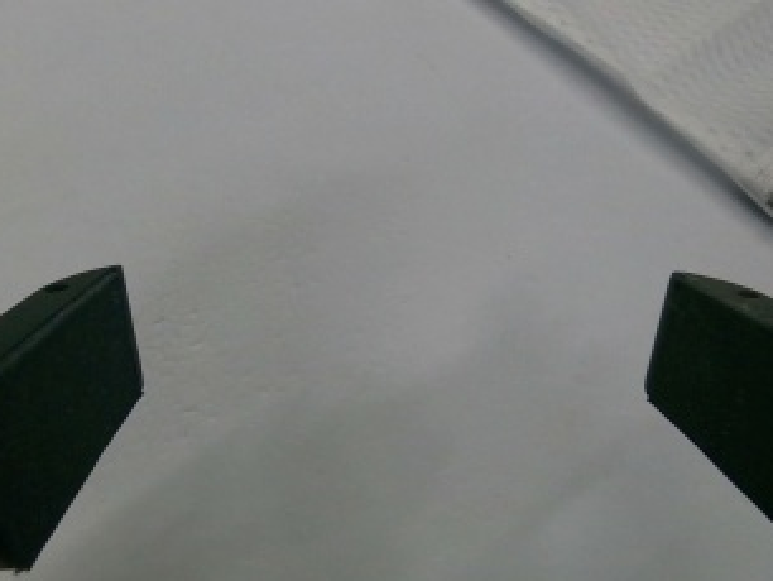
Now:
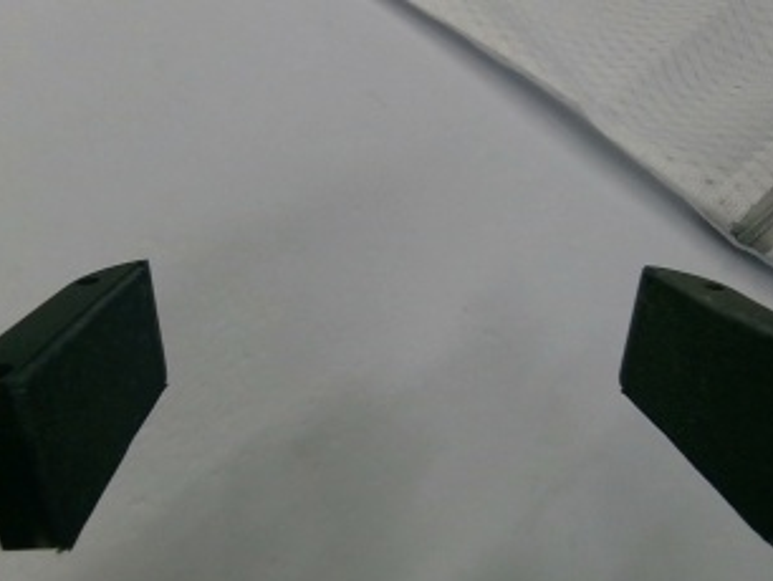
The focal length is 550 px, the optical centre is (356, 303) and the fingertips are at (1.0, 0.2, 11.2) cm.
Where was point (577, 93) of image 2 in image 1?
[622, 66]
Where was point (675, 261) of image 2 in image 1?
[709, 231]
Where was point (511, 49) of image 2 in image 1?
[559, 21]
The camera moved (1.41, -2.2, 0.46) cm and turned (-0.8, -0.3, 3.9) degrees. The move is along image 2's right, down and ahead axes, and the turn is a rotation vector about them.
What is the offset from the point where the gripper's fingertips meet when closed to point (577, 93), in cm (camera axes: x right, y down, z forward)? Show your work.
Match in image 1: (622, 66)
Lens distortion: small
With the camera's turn undone = (622, 66) rotated by (0.8, 0.3, -3.9) degrees = (610, 38)
Parallax in y = 38 - 93 = -55 px
Pixels from centre = 38 - 303 = -265 px
Depth = (focal length * move down - pixels from centre * move ahead) / parallax = (550 * (-2.2) - (-265) * 0.46) / (-55) = (-1210 - (-121.9)) / (-55) = -1088.1 / (-55) = 19.8 cm
Right of the camera = (x - centre x) * depth / focal length = (577 - 356) * 19.8 / 550 = 8.0 cm
Down from the camera = (y - centre y) * depth / focal length = (93 - 303) * 19.8 / 550 = -7.6 cm
Offset = (right, down, depth) - fingertips = (8.0, -7.6, 19.8) - (1.0, 0.2, 11.2) = (7.0, -7.8, 8.6) cm
Would closing now pinch that exact spot? no
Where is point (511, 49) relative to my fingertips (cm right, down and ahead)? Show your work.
Match in image 1: (559, 21)
Lens distortion: small
With the camera's turn undone = (559, 21) rotated by (0.8, 0.3, -3.9) degrees = (544, -3)
Parallax in y = -3 - 49 = -52 px
Pixels from centre = -3 - 303 = -306 px
Depth = (focal length * move down - pixels from centre * move ahead) / parallax = (550 * (-2.2) - (-306) * 0.46) / (-52) = (-1210 - (-140.76)) / (-52) = -1069.24 / (-52) = 20.6 cm
Right of the camera = (x - centre x) * depth / focal length = (511 - 356) * 20.6 / 550 = 5.8 cm
Down from the camera = (y - centre y) * depth / focal length = (49 - 303) * 20.6 / 550 = -9.5 cm
Offset = (right, down, depth) - fingertips = (5.8, -9.5, 20.6) - (1.0, 0.2, 11.2) = (4.8, -9.7, 9.4) cm
Would closing now pinch that exact spot? no
